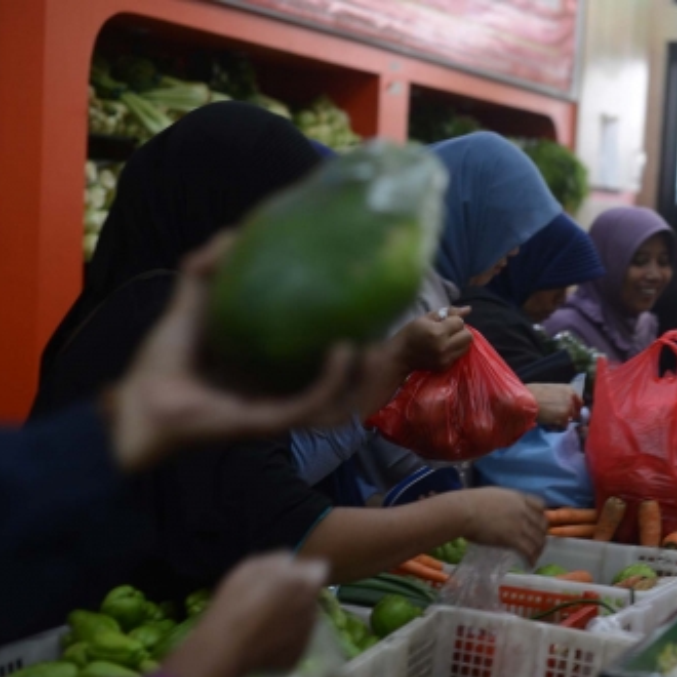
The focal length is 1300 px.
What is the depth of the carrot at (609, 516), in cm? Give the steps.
Opposite edges: (617, 497), (601, 541)
True size ≈ 12.4 cm
Size in the image = √((617 − 601)² + (541 − 497)²) = 47 px
Distance = focal length × true size / size in the image = 1300 × 12.4 / 47 = 343.0 cm
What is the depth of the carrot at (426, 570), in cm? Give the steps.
Opposite edges: (400, 564), (448, 578)
True size ≈ 11.0 cm
Size in the image = √((448 − 400)² + (578 − 564)²) = 50 px
Distance = focal length × true size / size in the image = 1300 × 11.0 / 50 = 286.0 cm
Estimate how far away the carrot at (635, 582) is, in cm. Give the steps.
Opposite edges: (614, 582), (655, 584)
True size ≈ 9.3 cm
Size in the image = √((655 − 614)² + (584 − 582)²) = 41 px
Distance = focal length × true size / size in the image = 1300 × 9.3 / 41 = 294.9 cm
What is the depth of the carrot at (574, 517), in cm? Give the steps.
Opposite edges: (546, 517), (597, 514)
True size ≈ 13.8 cm
Size in the image = √((597 − 546)² + (517 − 514)²) = 51 px
Distance = focal length × true size / size in the image = 1300 × 13.8 / 51 = 351.8 cm
